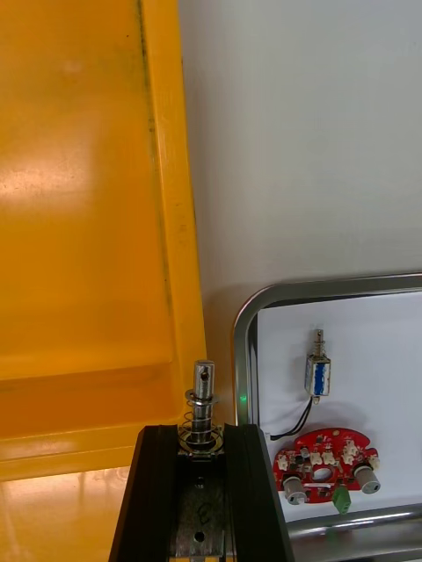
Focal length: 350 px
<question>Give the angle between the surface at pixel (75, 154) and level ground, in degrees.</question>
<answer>1 degree</answer>
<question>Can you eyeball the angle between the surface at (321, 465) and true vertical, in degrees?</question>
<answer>62 degrees</answer>
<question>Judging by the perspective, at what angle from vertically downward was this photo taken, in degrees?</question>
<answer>14 degrees</answer>
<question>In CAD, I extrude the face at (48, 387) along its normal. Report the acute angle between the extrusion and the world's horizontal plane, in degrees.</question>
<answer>6 degrees</answer>
